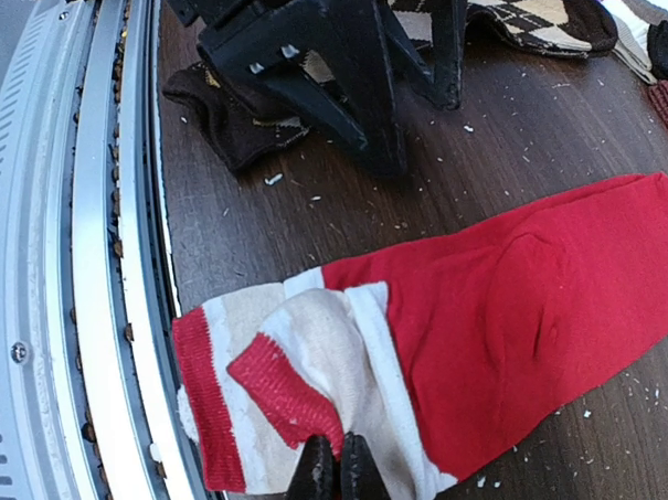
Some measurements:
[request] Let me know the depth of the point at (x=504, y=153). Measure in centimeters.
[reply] Somewhere near 17.3 cm.
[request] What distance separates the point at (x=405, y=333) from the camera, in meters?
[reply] Around 0.133 m.
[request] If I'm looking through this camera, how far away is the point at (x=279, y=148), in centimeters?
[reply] About 16.5 cm from the camera.
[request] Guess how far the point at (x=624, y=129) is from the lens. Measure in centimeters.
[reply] Close to 18.5 cm.
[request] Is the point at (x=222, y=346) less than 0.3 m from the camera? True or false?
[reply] true
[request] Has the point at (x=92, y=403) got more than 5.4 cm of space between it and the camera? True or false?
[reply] true
